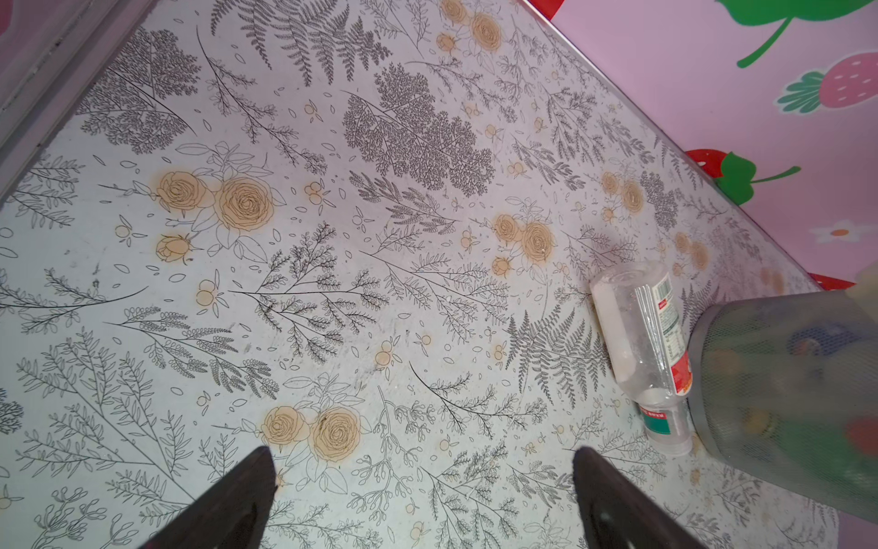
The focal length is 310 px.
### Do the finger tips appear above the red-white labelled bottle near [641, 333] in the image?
no

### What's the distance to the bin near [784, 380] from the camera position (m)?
0.33

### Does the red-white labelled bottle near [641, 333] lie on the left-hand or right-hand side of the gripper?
right

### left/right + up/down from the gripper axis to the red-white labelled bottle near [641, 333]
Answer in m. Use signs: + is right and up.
0.22, -0.08

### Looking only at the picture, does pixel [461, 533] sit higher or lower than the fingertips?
lower

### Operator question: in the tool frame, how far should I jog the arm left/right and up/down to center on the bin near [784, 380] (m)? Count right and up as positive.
0.38, -0.14

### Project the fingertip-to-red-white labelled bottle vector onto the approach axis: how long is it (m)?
0.19

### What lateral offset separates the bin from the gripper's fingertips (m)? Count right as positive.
0.38

